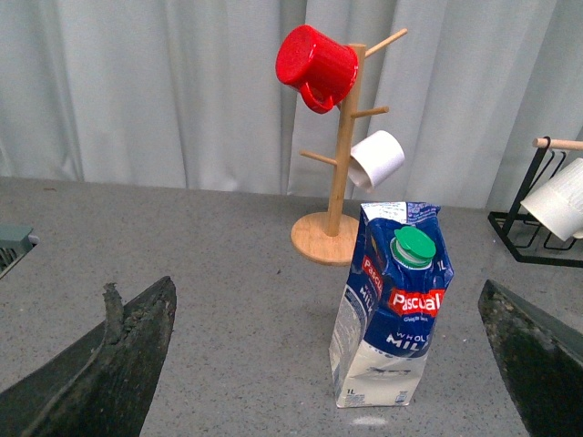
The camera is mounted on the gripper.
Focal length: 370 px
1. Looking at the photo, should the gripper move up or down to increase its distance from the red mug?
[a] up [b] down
b
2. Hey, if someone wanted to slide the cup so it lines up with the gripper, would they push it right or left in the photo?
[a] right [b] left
b
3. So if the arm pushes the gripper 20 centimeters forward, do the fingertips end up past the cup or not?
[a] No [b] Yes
a
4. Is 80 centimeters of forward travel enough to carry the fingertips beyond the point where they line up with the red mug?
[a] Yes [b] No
a
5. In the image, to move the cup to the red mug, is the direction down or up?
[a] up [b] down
a
